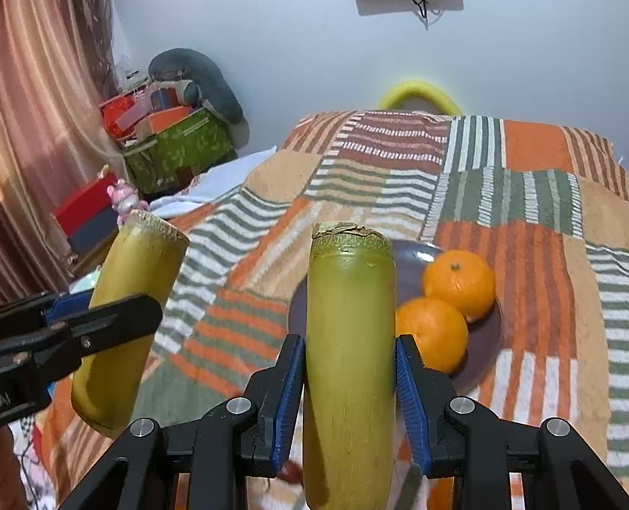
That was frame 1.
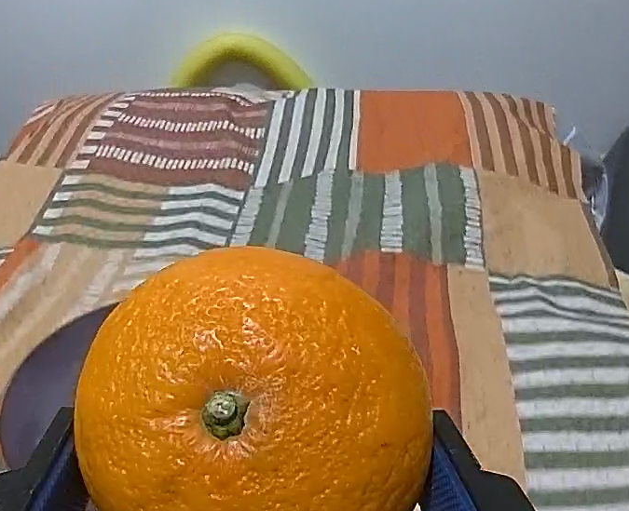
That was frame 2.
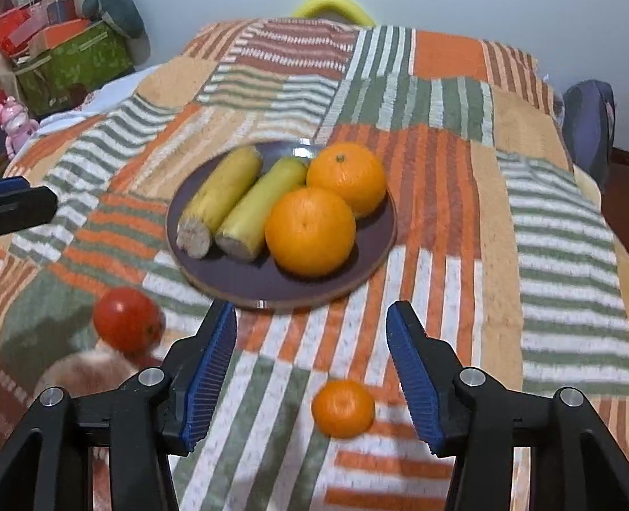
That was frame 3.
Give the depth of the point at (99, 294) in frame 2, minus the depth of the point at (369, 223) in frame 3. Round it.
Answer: 14 cm.
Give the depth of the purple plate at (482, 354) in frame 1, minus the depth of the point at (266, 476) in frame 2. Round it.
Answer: 15 cm.
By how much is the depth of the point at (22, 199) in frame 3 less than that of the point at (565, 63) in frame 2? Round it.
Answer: 116 cm.
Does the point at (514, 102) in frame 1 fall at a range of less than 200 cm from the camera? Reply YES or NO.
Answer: YES.
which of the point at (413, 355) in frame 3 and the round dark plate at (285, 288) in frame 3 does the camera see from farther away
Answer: The round dark plate at (285, 288) in frame 3.
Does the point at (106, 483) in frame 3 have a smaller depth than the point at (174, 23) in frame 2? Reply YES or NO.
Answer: YES.
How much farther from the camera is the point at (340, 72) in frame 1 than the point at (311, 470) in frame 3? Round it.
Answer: 105 cm.
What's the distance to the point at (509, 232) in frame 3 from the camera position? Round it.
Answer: About 28 cm.
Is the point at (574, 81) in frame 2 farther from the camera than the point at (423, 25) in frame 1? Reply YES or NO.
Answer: YES.
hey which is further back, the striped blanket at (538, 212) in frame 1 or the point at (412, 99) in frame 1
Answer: The point at (412, 99) in frame 1.
